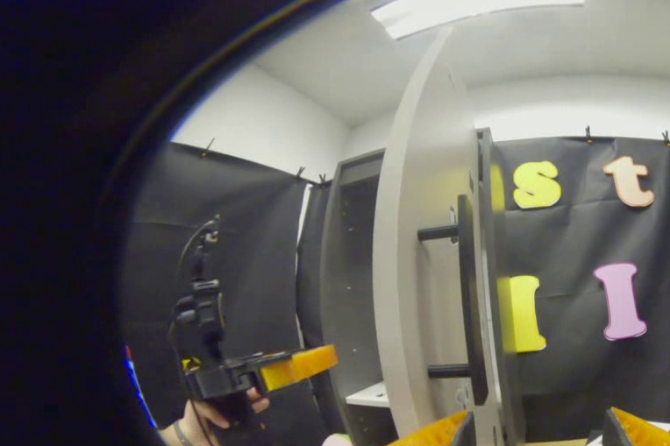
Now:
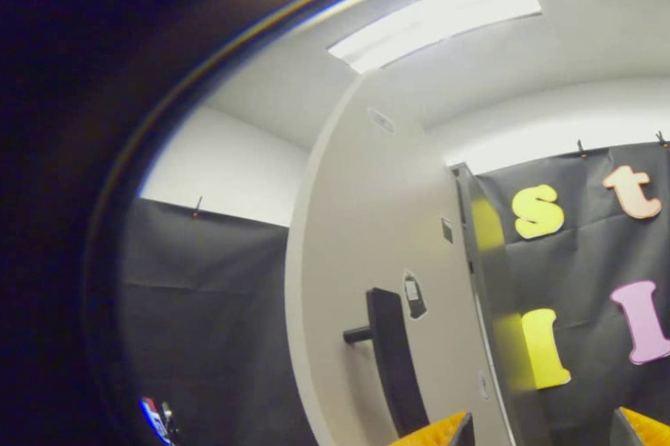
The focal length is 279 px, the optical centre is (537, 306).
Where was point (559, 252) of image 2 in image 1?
[551, 225]
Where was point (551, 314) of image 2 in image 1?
[535, 281]
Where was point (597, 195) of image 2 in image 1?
[596, 179]
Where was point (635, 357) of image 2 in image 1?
[609, 333]
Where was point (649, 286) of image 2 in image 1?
[630, 269]
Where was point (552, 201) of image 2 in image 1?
[552, 178]
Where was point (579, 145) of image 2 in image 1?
[587, 131]
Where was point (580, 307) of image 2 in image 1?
[564, 279]
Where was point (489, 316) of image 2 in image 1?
[492, 274]
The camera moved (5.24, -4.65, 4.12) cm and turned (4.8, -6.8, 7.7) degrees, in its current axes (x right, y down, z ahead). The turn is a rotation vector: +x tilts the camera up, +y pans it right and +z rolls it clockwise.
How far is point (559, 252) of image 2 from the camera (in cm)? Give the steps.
Same point in image 1: (551, 225)
Lens distortion: too large to triangulate
Depth by eye ~ 95.0 cm
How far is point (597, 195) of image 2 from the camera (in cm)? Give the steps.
Same point in image 1: (596, 179)
Lens distortion: too large to triangulate
Depth by eye ~ 95.8 cm
